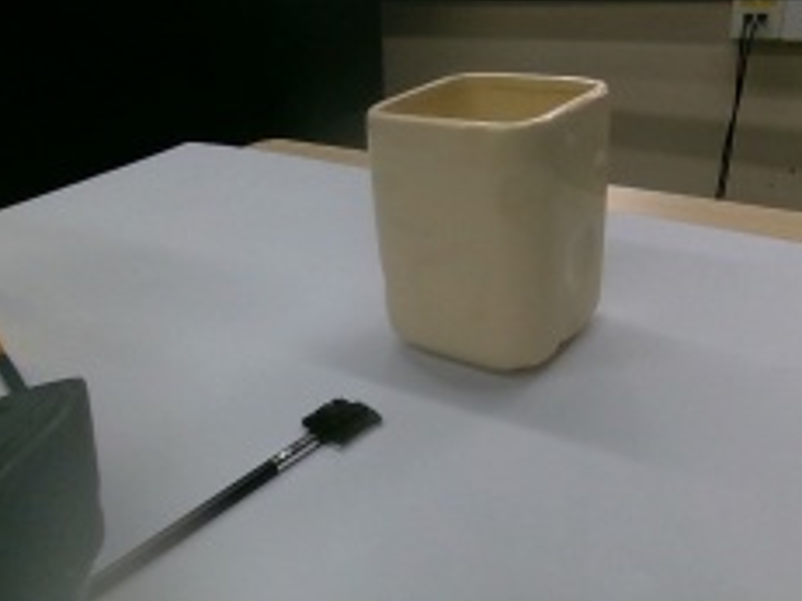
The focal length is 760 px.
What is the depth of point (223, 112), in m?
1.180
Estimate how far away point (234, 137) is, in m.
1.210
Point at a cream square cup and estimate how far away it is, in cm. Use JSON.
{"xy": [491, 140], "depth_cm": 27.1}
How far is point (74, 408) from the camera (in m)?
0.083
